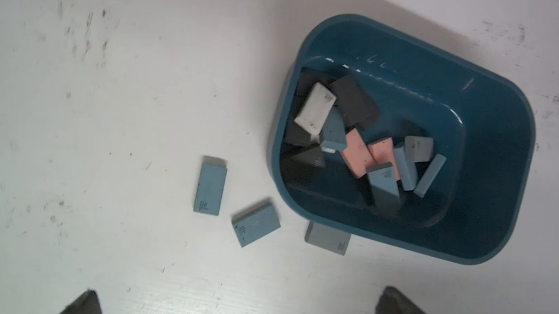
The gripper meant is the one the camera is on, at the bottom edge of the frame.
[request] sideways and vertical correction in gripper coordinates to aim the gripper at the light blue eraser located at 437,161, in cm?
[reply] Right 20.8 cm / down 5.9 cm
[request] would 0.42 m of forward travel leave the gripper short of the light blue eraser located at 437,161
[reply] No
